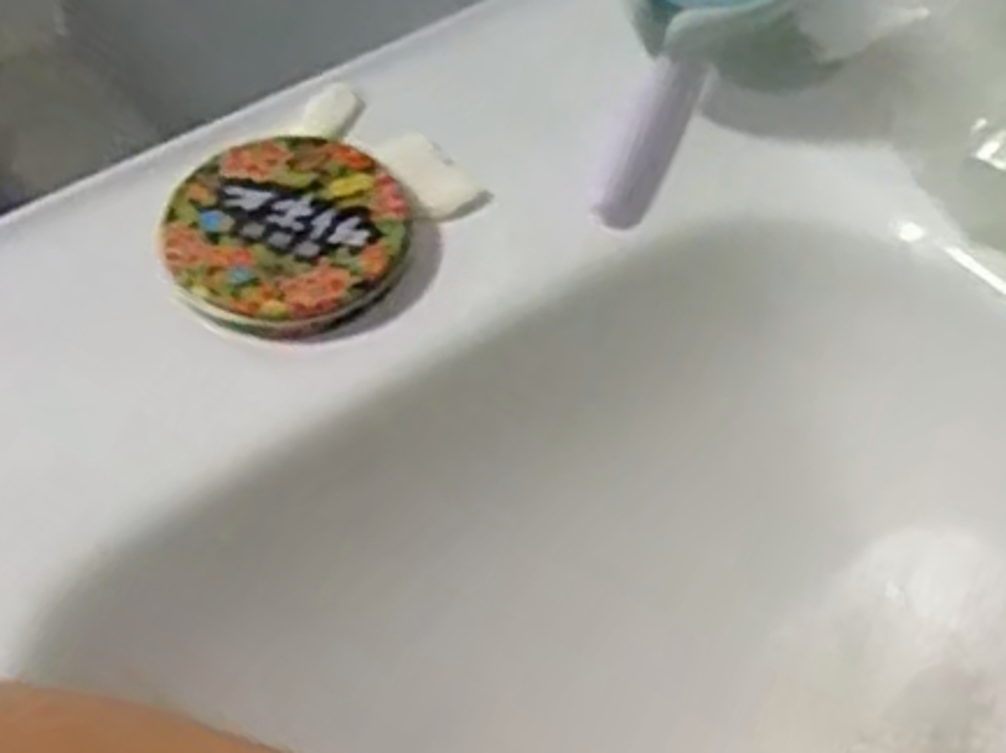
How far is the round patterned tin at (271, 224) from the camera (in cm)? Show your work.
Opposite edges: (159, 235), (415, 235)
Physical size ~ 7.8 cm
Size in pixels = 415 - 159 = 256 px
Focal length ~ 1410 px
Depth = focal length * physical size / size in pixels = 1410 * 7.8 / 256 = 43.0 cm
